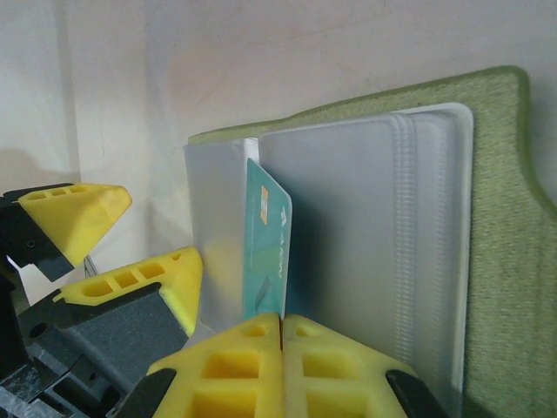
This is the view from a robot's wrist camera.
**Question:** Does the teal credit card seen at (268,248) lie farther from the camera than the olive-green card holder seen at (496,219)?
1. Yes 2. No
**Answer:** 1

